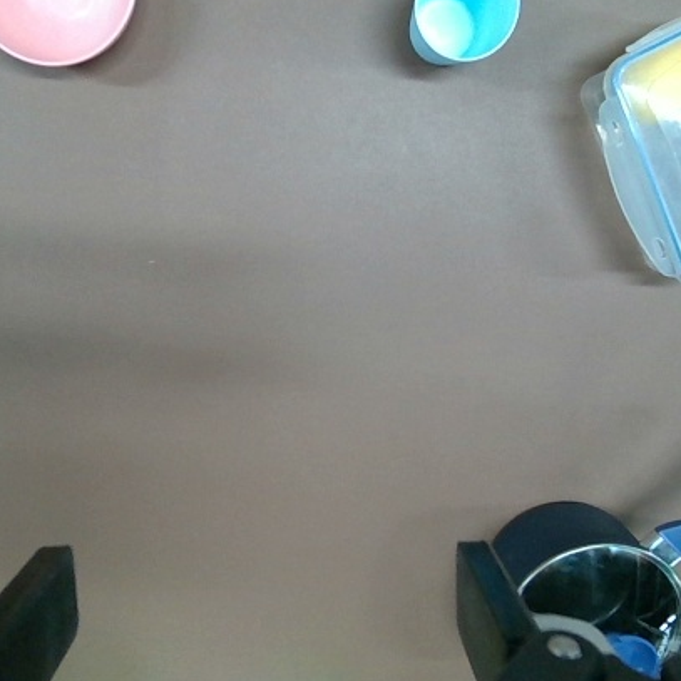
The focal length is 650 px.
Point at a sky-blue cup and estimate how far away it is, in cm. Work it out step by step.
Pixel: (465, 10)
Edges: (414, 7), (519, 7)
Span in the image = 519 - 414 = 105 px
Physical span ≈ 8.2 cm
Depth = focal length * physical span / span in the image = 650 * 8.2 / 105 = 50.8 cm
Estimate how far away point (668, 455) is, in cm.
63.2
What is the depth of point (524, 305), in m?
0.595
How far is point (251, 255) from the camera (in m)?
0.580
